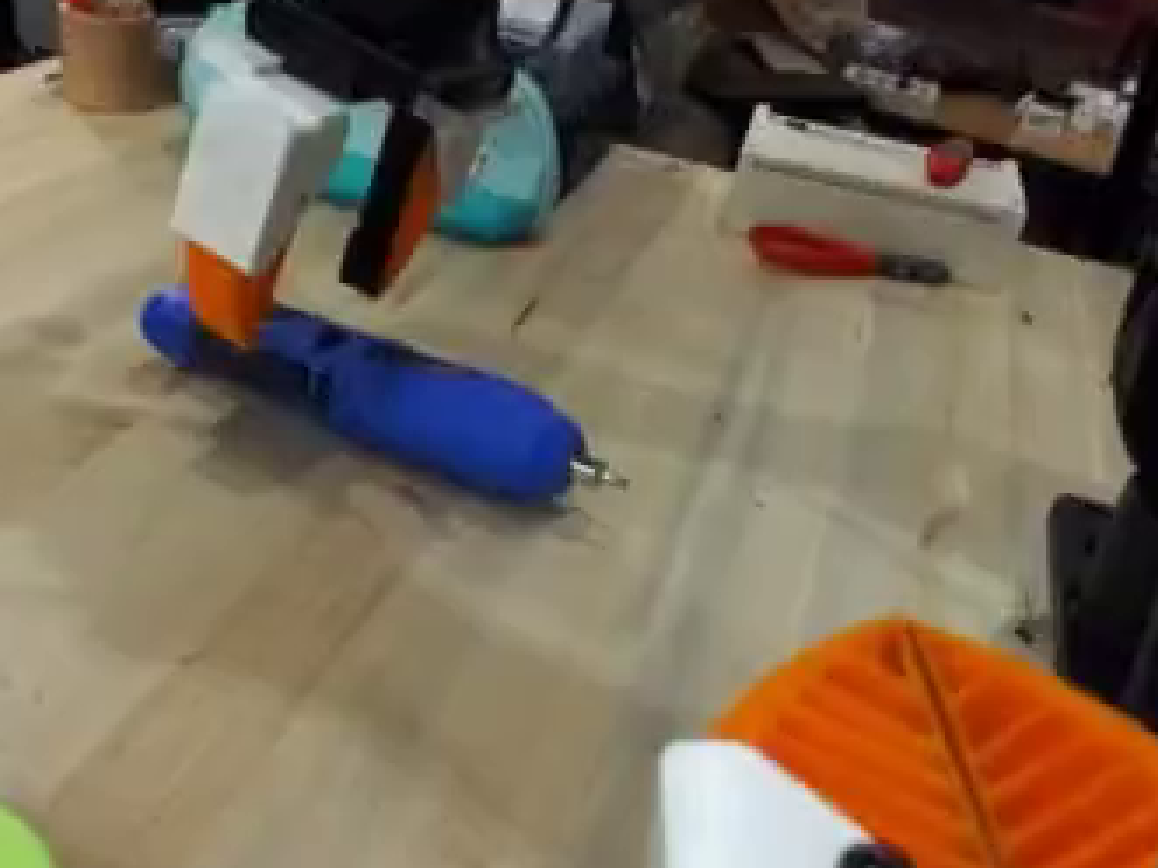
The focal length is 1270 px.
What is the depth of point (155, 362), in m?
0.567
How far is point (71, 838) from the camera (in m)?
0.345
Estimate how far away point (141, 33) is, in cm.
81.7
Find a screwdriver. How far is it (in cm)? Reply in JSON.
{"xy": [442, 418], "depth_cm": 50.0}
